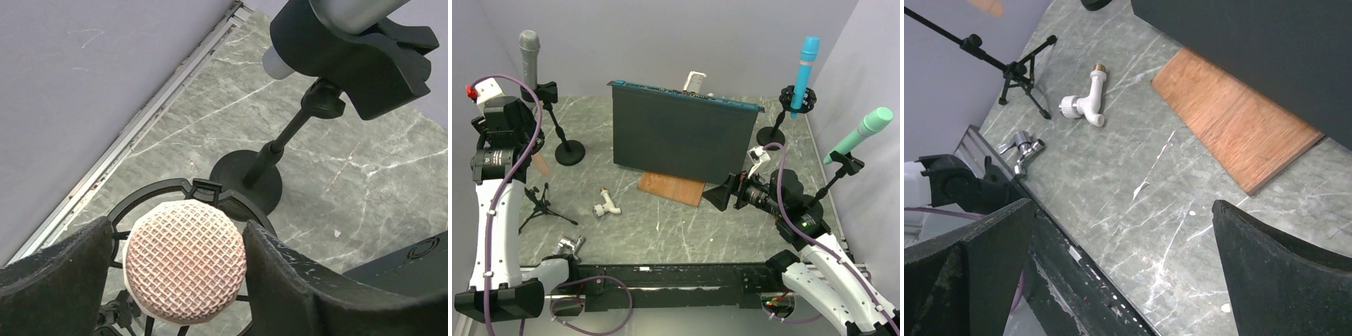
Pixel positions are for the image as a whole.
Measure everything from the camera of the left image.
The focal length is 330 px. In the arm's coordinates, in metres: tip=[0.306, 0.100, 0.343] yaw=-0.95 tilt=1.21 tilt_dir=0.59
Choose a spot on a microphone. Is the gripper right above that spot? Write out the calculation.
Microphone: pixel (184, 260)
Going straight down, the gripper lands at: (176, 224)
Gap right in the picture ≈ 0.002 m
Gap up in the picture ≈ -0.019 m
Picture right, in the arm's axes = (cos(yaw), sin(yaw)) = (cos(-0.95), sin(-0.95)) = (0.582, -0.813)
Picture up, in the arm's axes = (-sin(yaw), cos(yaw)) = (0.813, 0.582)
Move = gap right · picture right + gap up · picture up = 0.002 · (0.582, -0.813) + (-0.019) · (0.813, 0.582) = (-0.014, -0.013) m
New position = tip + move = (0.306, 0.100) + (-0.014, -0.013) = (0.292, 0.087) m
Length of the move = √((-0.014)² + (-0.013)²) = 0.019 m
Lined up (within 0.02 m)? 0.019 < 0.02, so yes
